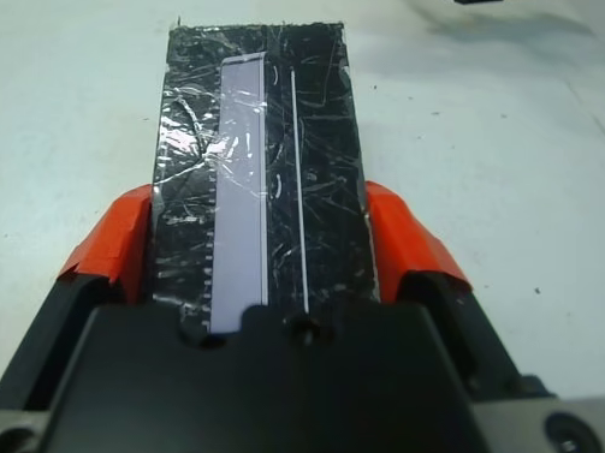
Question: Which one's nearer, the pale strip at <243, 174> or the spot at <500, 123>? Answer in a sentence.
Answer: Of the two, the pale strip at <243, 174> and the spot at <500, 123>, the one nearest the camera is the pale strip at <243, 174>.

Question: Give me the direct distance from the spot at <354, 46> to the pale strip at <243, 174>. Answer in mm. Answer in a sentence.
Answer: The pale strip at <243, 174> lies at a distance from the spot at <354, 46> of about 149 mm.

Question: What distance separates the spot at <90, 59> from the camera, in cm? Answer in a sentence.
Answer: Relative to the camera, the spot at <90, 59> sits at a depth of 16.8 cm.

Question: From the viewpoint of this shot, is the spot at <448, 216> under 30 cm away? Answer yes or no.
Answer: Yes

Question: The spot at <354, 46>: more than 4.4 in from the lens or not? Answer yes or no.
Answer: Yes

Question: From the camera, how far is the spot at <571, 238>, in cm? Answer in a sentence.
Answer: The range from the camera to the spot at <571, 238> is 16.0 cm.

